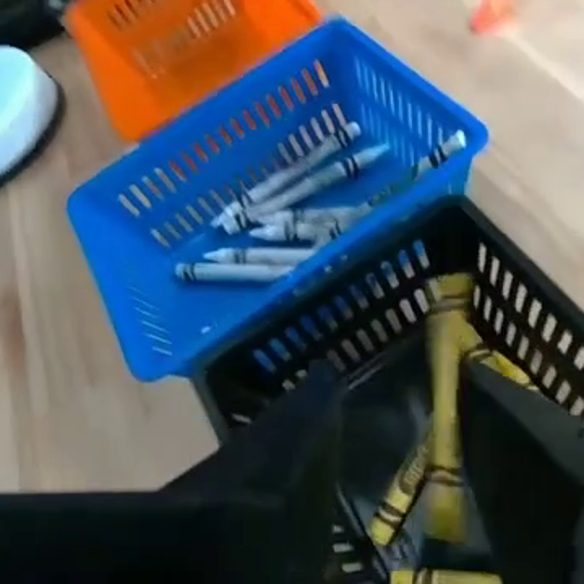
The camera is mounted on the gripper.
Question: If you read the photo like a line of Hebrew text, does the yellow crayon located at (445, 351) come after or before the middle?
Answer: before

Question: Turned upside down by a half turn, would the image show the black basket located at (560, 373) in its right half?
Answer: no

